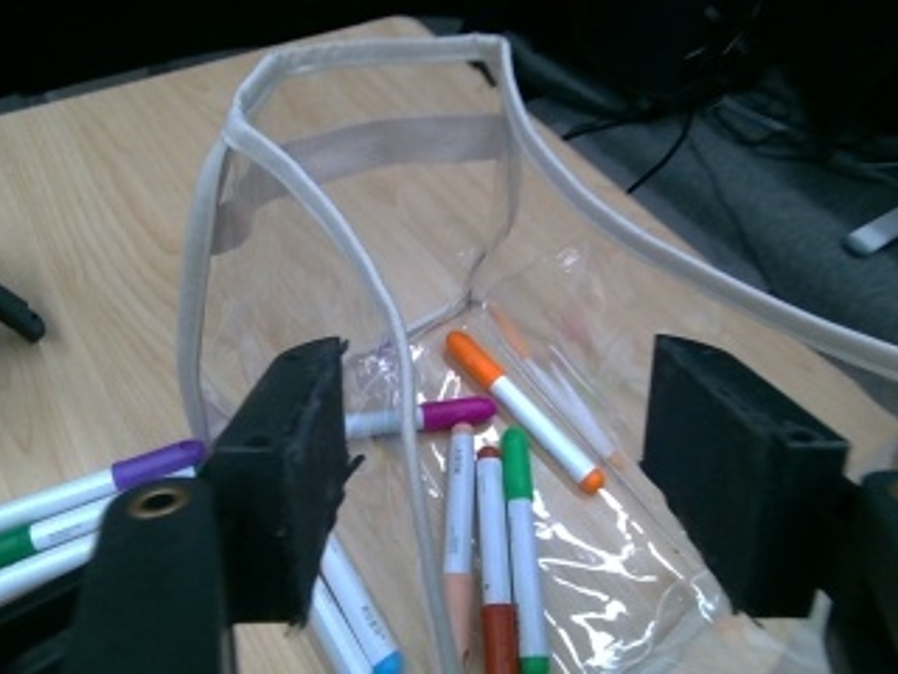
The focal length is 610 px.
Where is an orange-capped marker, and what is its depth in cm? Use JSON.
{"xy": [484, 372], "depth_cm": 38.6}
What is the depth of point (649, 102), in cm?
171.8
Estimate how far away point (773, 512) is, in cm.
7.1
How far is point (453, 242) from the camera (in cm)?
47.0
